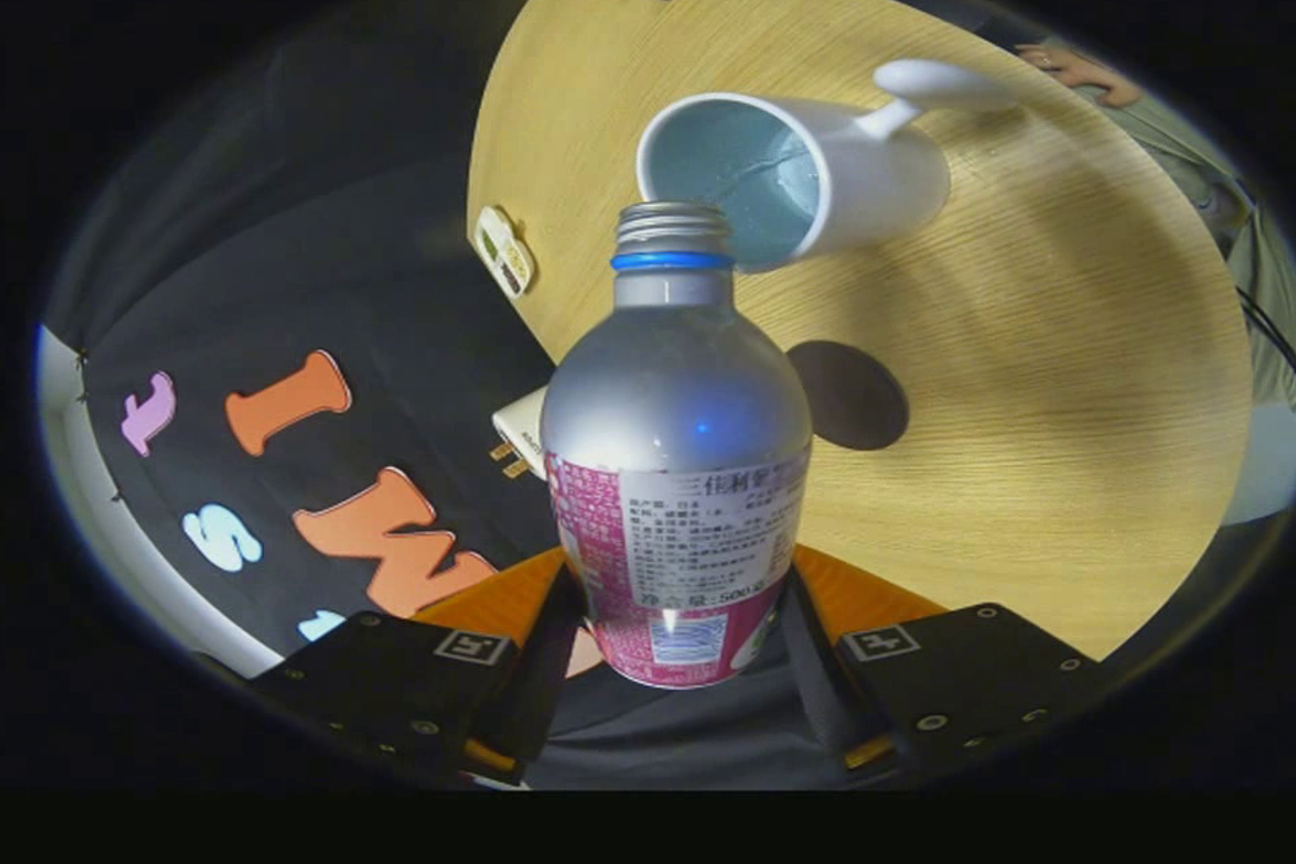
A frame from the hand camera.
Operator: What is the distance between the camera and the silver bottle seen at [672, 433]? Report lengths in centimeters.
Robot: 8.1 centimeters
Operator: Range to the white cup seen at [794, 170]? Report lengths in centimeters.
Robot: 15.0 centimeters
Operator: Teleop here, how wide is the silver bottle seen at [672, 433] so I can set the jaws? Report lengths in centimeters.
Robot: 6.0 centimeters
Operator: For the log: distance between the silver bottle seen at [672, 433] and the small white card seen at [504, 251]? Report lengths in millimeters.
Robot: 469 millimeters
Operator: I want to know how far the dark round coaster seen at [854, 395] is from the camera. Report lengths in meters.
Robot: 0.236 meters
